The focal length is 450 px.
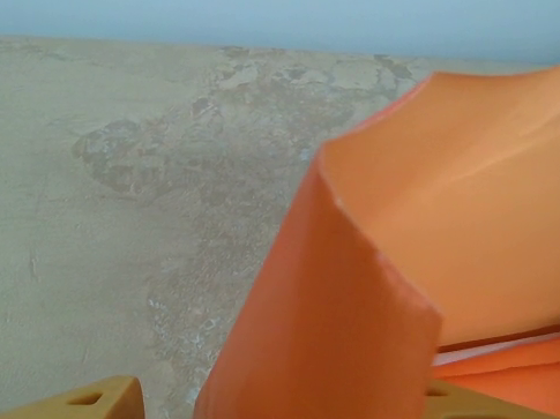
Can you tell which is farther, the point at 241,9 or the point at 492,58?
the point at 492,58

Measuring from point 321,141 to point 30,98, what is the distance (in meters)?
0.236

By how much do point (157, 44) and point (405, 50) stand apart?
322mm

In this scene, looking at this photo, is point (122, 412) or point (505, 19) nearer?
point (122, 412)

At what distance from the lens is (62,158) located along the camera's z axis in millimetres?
308

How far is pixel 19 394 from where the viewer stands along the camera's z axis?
207 millimetres

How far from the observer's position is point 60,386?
214 mm

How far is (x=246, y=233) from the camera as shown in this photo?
0.306 metres

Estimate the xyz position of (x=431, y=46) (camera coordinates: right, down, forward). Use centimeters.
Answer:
(19.3, -20.8, 59.6)

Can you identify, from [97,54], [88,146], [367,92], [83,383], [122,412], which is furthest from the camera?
[367,92]

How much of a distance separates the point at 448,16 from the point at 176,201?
446 millimetres

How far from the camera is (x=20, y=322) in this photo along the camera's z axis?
22.9 centimetres

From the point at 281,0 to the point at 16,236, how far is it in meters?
0.365

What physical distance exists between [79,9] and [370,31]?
325mm

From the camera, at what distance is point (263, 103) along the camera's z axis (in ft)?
1.330

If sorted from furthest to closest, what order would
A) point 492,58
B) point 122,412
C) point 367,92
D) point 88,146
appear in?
point 492,58, point 367,92, point 88,146, point 122,412

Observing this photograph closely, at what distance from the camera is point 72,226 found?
0.901 ft

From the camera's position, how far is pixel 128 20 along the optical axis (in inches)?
17.86

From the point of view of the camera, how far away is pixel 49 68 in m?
0.365

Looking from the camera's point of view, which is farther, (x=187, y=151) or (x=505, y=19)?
(x=505, y=19)

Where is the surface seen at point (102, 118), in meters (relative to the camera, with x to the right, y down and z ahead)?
(-0.138, -0.071, 0.343)

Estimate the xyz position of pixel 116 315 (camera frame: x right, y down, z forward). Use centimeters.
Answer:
(-9.2, 6.0, 24.5)

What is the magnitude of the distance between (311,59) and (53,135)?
270 mm
